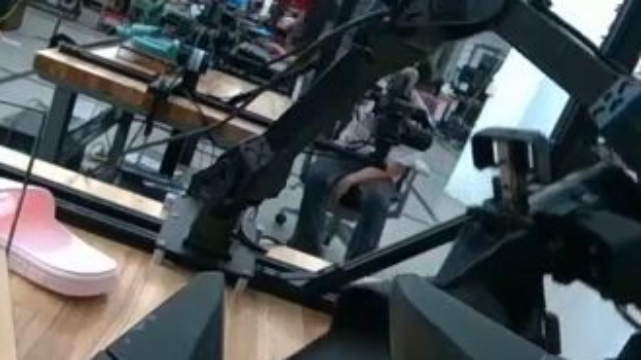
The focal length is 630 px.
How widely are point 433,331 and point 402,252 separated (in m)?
0.731

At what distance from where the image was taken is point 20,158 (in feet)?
2.812

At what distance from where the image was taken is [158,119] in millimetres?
1750

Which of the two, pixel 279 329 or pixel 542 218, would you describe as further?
pixel 279 329

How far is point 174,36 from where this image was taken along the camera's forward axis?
2397mm

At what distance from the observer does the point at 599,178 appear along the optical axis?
480mm

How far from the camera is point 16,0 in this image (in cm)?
480.2

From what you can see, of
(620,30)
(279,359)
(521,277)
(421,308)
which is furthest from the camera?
(620,30)

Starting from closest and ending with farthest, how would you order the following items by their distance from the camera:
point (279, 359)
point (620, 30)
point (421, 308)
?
point (421, 308) < point (279, 359) < point (620, 30)

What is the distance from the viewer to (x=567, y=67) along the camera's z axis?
58.6cm

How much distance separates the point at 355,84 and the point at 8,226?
0.395m

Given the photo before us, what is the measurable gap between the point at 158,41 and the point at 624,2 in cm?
175.1

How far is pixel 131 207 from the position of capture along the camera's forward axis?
839mm

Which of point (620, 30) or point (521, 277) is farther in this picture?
point (620, 30)

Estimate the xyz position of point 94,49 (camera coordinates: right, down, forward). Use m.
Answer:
(-0.741, -0.428, 2.013)

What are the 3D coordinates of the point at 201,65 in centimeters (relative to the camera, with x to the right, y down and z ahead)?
(-37.0, -35.4, 193.3)

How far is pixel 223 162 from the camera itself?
759mm

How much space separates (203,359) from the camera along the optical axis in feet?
0.272

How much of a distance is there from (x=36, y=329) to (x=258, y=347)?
0.232 metres

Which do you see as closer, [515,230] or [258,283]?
[515,230]

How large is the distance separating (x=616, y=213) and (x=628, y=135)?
83 mm

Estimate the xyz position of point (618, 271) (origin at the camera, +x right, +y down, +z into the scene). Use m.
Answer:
(0.202, 0.063, 0.449)

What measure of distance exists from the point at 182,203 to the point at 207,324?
0.814 metres
